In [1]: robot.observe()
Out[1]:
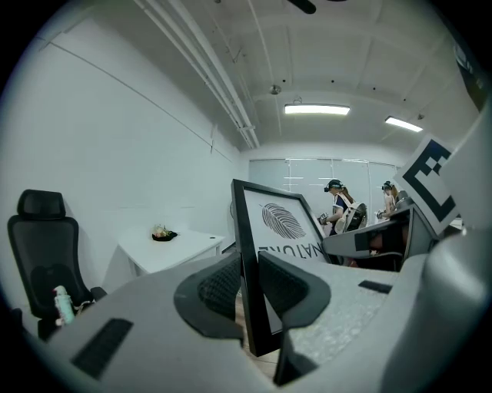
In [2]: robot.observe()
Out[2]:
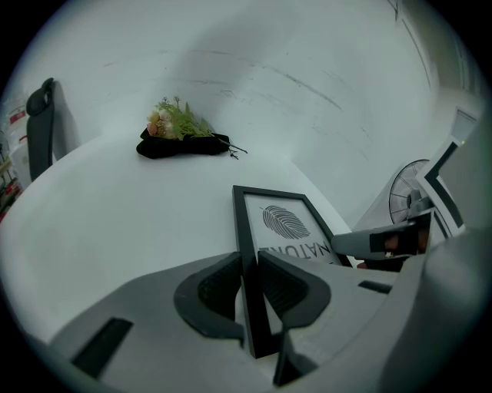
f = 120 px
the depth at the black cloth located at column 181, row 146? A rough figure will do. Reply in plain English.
The black cloth located at column 181, row 146 sits about 0.3 metres away.
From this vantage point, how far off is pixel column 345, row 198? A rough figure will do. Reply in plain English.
About 0.8 metres from the camera.
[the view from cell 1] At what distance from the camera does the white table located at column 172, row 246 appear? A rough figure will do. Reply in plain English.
Looks like 0.9 metres.
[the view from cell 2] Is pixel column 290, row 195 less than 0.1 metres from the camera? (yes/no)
no
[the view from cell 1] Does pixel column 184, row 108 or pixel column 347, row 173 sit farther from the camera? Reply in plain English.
It would be pixel column 347, row 173.
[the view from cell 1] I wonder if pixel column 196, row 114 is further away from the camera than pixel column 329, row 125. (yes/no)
no
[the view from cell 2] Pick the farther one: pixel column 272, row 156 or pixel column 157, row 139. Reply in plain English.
Pixel column 272, row 156 is the farther one.
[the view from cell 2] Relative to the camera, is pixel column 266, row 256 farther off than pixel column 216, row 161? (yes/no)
no
